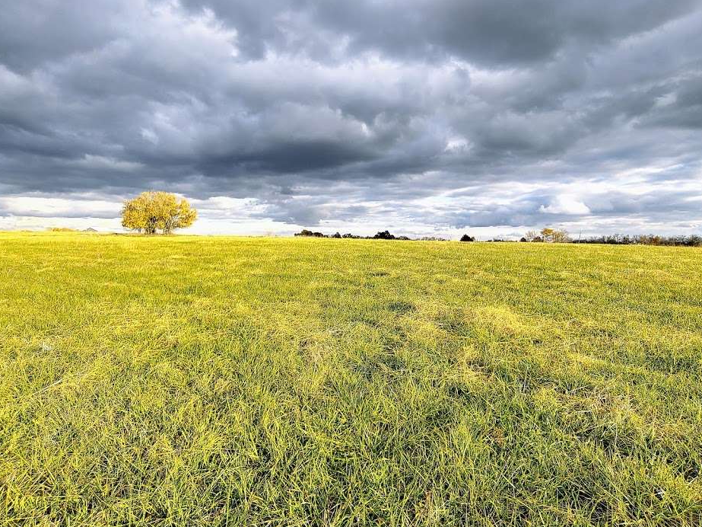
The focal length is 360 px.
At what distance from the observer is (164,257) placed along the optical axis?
15553 millimetres

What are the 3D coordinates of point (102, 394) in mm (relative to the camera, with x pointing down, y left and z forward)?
(1278, 2419, 3588)

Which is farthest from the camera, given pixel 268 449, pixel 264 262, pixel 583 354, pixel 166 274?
pixel 264 262

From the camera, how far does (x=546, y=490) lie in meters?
2.30

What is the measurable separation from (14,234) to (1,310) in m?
39.3

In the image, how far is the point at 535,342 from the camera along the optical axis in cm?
496

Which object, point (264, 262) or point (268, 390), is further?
point (264, 262)

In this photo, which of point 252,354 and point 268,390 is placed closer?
point 268,390

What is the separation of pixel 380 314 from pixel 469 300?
2.27 m

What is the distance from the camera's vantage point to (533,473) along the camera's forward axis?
8.01ft

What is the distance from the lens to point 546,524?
2.08 metres

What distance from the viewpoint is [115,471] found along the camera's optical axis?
2557mm

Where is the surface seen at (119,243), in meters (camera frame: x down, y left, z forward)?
(-1.28, 15.12, 24.08)

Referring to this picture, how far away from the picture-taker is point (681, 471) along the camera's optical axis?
8.13 feet

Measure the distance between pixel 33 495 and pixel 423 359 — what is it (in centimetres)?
354

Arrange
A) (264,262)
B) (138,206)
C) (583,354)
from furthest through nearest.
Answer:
1. (138,206)
2. (264,262)
3. (583,354)

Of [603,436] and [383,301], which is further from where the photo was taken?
[383,301]

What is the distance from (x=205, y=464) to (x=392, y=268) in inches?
388

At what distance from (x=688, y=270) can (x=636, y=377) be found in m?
10.7

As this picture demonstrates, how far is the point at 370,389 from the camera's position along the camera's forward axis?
3.61 metres

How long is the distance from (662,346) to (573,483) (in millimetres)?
3491

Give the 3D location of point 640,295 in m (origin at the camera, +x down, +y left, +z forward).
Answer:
(0.72, -6.33, 7.74)

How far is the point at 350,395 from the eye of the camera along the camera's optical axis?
3482 millimetres
